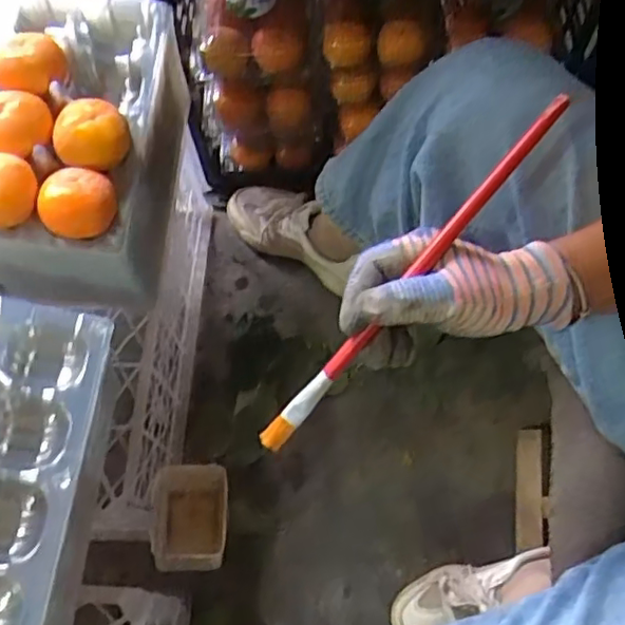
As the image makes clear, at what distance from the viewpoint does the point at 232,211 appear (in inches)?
34.58

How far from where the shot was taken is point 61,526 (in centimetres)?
43.5

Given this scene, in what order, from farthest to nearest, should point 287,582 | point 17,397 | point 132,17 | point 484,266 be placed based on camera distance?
point 287,582 → point 132,17 → point 17,397 → point 484,266

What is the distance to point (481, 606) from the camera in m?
0.61

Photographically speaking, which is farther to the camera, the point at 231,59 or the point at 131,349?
the point at 231,59

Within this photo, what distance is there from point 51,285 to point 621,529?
0.53m

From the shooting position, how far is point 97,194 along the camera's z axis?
0.51 meters

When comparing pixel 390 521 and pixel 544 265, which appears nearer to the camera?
pixel 544 265

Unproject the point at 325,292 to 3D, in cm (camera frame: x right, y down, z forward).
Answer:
(1.7, -2.6, 84.3)

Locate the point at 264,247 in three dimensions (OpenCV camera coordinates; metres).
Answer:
(-0.064, -0.086, 0.857)

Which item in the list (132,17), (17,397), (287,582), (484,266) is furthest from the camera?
(287,582)

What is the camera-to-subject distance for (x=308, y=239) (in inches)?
31.38

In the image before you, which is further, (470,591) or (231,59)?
(231,59)

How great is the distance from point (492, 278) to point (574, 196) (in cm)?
10.8

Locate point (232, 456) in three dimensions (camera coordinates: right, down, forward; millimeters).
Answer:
(-93, 168, 751)

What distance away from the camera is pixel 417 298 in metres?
0.37

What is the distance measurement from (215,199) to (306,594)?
0.53 meters

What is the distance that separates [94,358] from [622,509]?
16.59 inches

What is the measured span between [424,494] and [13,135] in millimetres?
563

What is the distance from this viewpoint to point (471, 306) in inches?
14.67

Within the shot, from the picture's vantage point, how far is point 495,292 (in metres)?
0.38

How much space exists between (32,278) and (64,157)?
13.4cm

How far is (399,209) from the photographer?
0.58 m
